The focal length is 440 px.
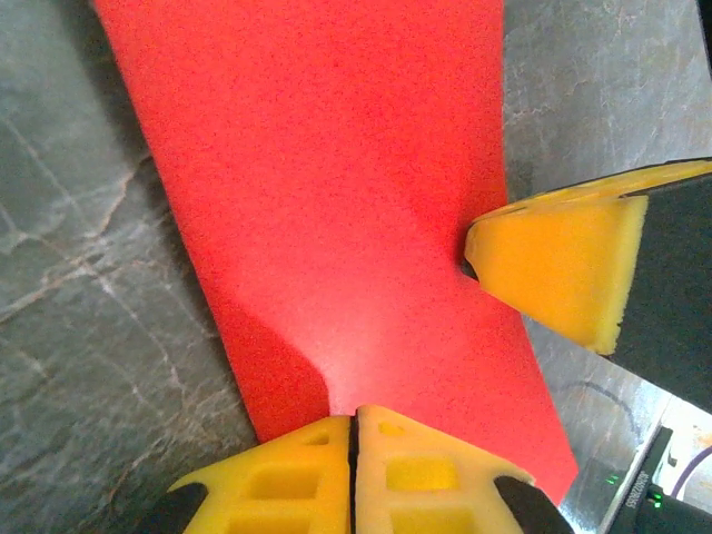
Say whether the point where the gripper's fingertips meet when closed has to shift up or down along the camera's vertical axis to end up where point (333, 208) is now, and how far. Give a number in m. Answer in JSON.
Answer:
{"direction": "up", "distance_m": 0.046}

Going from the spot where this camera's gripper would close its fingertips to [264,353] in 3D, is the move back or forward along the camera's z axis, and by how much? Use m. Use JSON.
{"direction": "back", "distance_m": 0.018}

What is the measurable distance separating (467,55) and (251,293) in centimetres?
7.7

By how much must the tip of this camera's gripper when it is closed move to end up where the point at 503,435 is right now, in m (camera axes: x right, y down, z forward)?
(0.051, 0.022, 0.055)

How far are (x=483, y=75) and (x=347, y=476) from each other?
97 millimetres

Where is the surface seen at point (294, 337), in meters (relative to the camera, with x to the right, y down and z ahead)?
(-0.010, 0.013, 0.079)

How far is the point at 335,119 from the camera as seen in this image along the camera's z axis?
79 mm

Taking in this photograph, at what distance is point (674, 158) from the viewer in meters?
0.27

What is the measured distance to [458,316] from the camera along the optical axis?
0.12m

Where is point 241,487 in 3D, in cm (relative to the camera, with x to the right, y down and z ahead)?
(-1.6, 3.2, 6.3)

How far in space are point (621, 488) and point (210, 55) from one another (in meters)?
0.41

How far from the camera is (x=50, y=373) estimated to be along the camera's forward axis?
5.5 cm

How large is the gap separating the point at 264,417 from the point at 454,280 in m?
0.06

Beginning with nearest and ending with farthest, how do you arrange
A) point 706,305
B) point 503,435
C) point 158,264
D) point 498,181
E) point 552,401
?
point 158,264 → point 706,305 → point 498,181 → point 503,435 → point 552,401

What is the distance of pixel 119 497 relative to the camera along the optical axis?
63 mm

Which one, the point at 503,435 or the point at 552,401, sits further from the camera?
the point at 552,401

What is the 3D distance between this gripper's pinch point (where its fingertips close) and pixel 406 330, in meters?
0.03

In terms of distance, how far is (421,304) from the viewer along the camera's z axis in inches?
4.13

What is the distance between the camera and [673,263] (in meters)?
0.09

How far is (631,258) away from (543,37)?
7.8 centimetres

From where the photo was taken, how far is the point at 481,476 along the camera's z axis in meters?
0.06

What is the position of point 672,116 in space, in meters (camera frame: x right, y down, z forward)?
(0.186, -0.088, 0.251)

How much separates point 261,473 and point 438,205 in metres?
0.07

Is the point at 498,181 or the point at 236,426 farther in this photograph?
the point at 498,181

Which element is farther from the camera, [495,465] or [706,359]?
[706,359]

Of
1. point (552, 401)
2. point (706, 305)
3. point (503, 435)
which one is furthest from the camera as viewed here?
point (552, 401)

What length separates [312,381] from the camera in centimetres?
8.4
